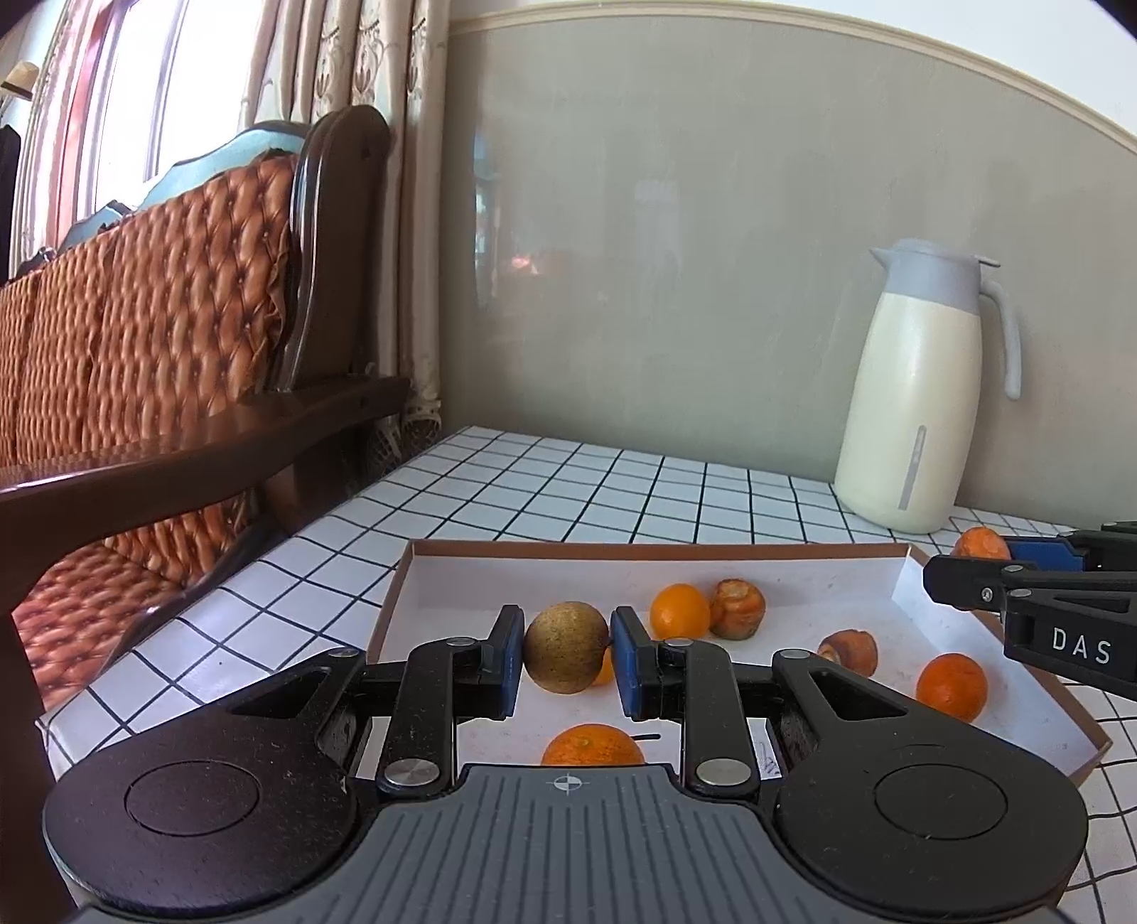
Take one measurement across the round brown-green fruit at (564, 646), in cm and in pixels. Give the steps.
Actual span ≈ 2.6 cm
Opposite edges: (551, 692), (578, 601)
Apparent span = √((578 − 551)² + (692 − 601)²) = 95 px
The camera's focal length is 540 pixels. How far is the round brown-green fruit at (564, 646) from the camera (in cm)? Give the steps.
Depth = focal length × actual span ÷ apparent span = 540 × 2.6 ÷ 95 = 14.8 cm
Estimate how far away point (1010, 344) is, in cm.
36.5
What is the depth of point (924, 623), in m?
0.29
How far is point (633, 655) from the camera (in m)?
0.10
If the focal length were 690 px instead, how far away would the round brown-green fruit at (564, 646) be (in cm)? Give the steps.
Depth = focal length × actual span ÷ apparent span = 690 × 2.6 ÷ 95 = 18.9 cm
